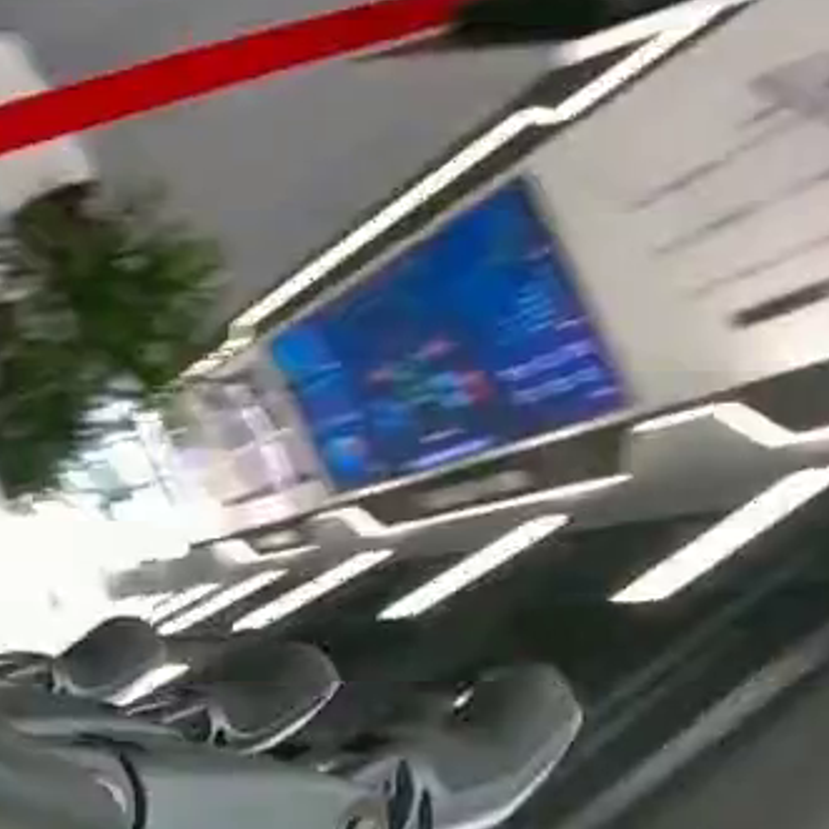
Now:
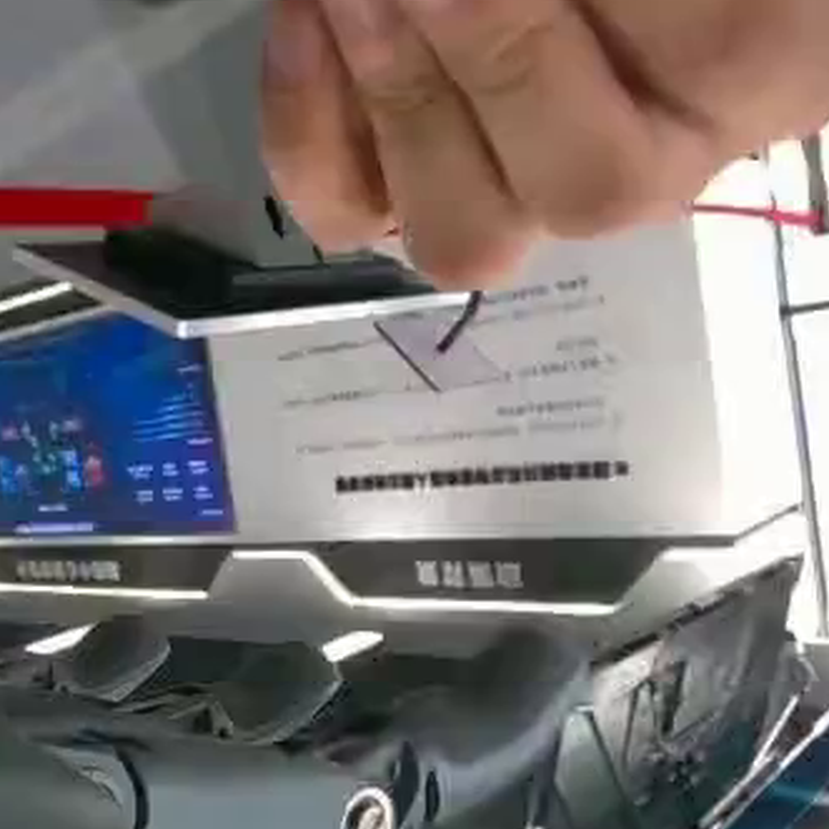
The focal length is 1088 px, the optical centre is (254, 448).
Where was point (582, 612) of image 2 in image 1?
out of view
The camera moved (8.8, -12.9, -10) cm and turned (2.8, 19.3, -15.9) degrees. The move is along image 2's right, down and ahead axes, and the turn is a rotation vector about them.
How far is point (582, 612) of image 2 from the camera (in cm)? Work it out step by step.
Match in image 1: out of view, so can't triangulate
Depth ≈ 484.4 cm
